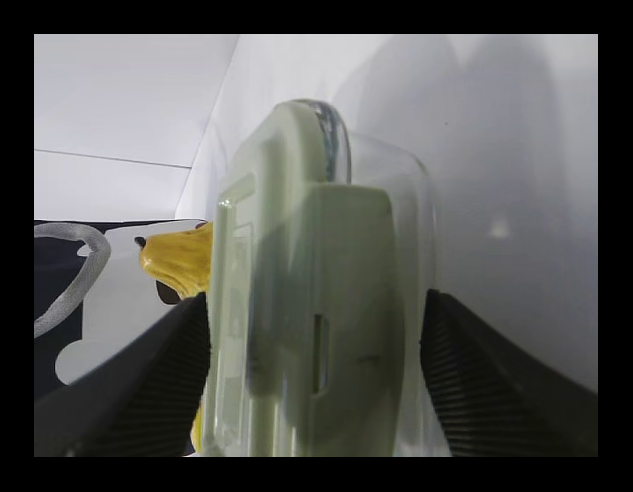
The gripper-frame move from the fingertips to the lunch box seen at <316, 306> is 0 cm to the right, 1 cm up and 1 cm back.
